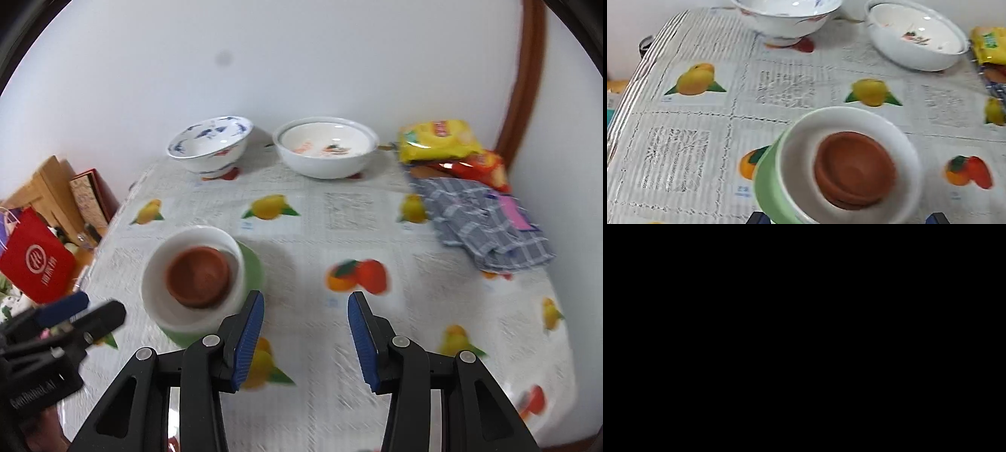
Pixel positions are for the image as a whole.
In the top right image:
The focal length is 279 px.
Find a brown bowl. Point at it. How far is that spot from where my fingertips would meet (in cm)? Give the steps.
Where the fingertips would meet: pixel (847, 218), depth ≈ 13.1 cm
Brown bowl: pixel (855, 170), depth ≈ 24.8 cm
Forward = object depth - fingertip depth = 24.8 - 13.1 = 11.7 cm
Right of the fingertips ≈ 0.7 cm
Down from the fingertips ≈ -1.3 cm
Straight-line distance = sqrt(forward^2 + right^2 + down^2) = sqrt(11.7^2 + 0.7^2 + (-1.3)^2) = 11.8 cm
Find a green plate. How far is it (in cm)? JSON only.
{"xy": [767, 188], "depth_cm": 23.4}
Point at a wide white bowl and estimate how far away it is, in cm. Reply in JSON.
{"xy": [916, 35], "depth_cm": 51.9}
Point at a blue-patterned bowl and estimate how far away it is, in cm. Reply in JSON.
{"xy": [785, 6], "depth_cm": 45.1}
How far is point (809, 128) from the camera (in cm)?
24.2
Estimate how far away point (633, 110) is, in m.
0.280
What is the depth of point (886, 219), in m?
0.218
